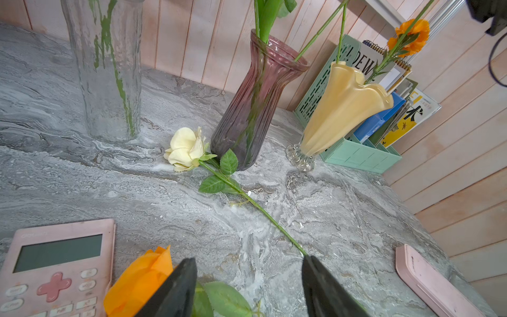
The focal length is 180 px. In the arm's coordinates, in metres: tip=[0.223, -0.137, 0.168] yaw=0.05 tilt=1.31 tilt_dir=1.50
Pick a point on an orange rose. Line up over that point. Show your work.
Orange rose: at (148, 271)
Where the gripper would land: (199, 306)
Error right in the image ≈ -0.053 m
Error up in the image ≈ 0.018 m
Image right, in the arm's axes = (cos(yaw), sin(yaw)) = (cos(0.05), sin(0.05)) = (0.999, 0.050)
Image up, in the arm's axes = (-sin(yaw), cos(yaw)) = (-0.050, 0.999)
Move = error right × image right + error up × image up = -0.053 × (0.999, 0.050) + 0.018 × (-0.050, 0.999) = (-0.054, 0.015) m
Goal = tip + move = (0.223, -0.137) + (-0.054, 0.015) = (0.169, -0.122) m
Length of the move = √((-0.054)² + 0.015²) = 0.056 m
Lined up before moving (within 0.02 m)? 0.056 ≥ 0.02, so no
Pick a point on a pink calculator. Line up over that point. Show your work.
Pink calculator: at (57, 269)
Where the gripper would land: (199, 306)
Error right in the image ≈ -0.133 m
Error up in the image ≈ 0.022 m
Image right, in the arm's axes = (cos(yaw), sin(yaw)) = (cos(0.05), sin(0.05)) = (0.999, 0.050)
Image up, in the arm's axes = (-sin(yaw), cos(yaw)) = (-0.050, 0.999)
Move = error right × image right + error up × image up = -0.133 × (0.999, 0.050) + 0.022 × (-0.050, 0.999) = (-0.134, 0.015) m
Goal = tip + move = (0.223, -0.137) + (-0.134, 0.015) = (0.089, -0.122) m
Length of the move = √((-0.134)² + 0.015²) = 0.135 m
Lined up before moving (within 0.02 m)? 0.135 ≥ 0.02, so no
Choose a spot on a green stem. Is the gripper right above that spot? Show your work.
Green stem: at (205, 164)
Where the gripper would land: (199, 306)
Error right in the image ≈ -0.023 m, after correcting for the viewing angle (in raw pixels, the point is right of the landing spot)
Error up in the image ≈ 0.193 m
Image right, in the arm's axes = (cos(yaw), sin(yaw)) = (cos(0.05), sin(0.05)) = (0.999, 0.050)
Image up, in the arm's axes = (-sin(yaw), cos(yaw)) = (-0.050, 0.999)
Move = error right × image right + error up × image up = -0.023 × (0.999, 0.050) + 0.193 × (-0.050, 0.999) = (-0.033, 0.192) m
Goal = tip + move = (0.223, -0.137) + (-0.033, 0.192) = (0.190, 0.055) m
Length of the move = √((-0.033)² + 0.192²) = 0.195 m
Lined up (within 0.02 m)? 0.195 ≥ 0.02, so no
